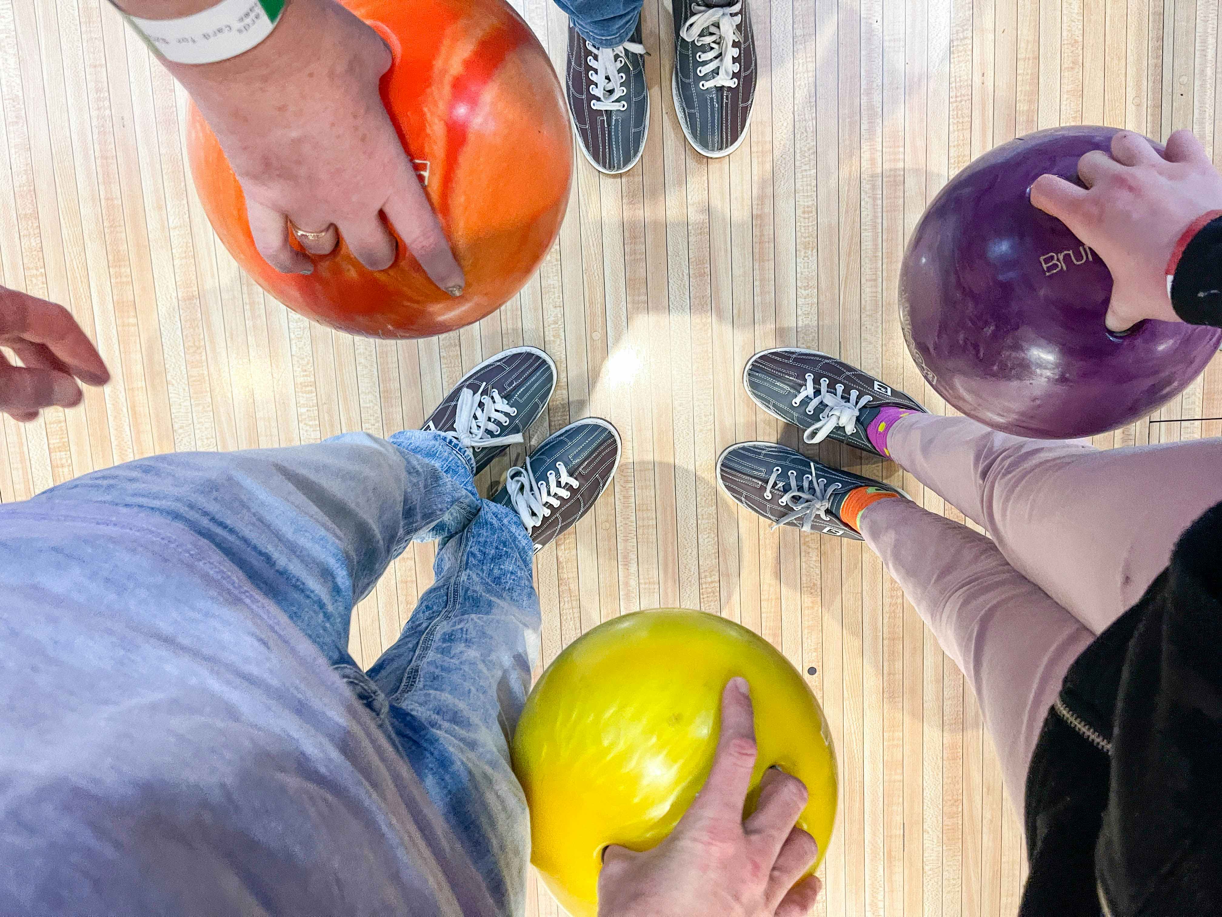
<question>Which lies at the greater depth: the denim leg seen at (x=303, y=516) or the bowling shoe with white laces seen at (x=791, y=487)?</question>
<answer>Of the two, the denim leg seen at (x=303, y=516) and the bowling shoe with white laces seen at (x=791, y=487), the farther is the bowling shoe with white laces.</answer>
<question>Where along the depth axis is the shoelace seen at (x=831, y=408), counting from the camera?</question>
<answer>From the lens, the shoelace seen at (x=831, y=408) is about 120.1 centimeters away.</answer>
<question>How far does the camera sit from the rolled jean cuff seen at (x=452, y=470)?</question>
<answer>The rolled jean cuff seen at (x=452, y=470) sits 106.7 centimeters from the camera.</answer>
<question>What's the distance from my viewpoint to the spot at (x=1148, y=8)?</question>
<answer>From where the picture was taken, the spot at (x=1148, y=8) is about 120.5 centimeters away.</answer>
<question>Where along the depth axis is the spot at (x=494, y=381), counting from the camera?</question>
<answer>Seen from the camera, the spot at (x=494, y=381) lies at a depth of 120.2 centimeters.</answer>
<question>what depth is the spot at (x=1219, y=191) at</question>
<answer>Measured from the camera, the spot at (x=1219, y=191) is 68.2 centimeters away.</answer>
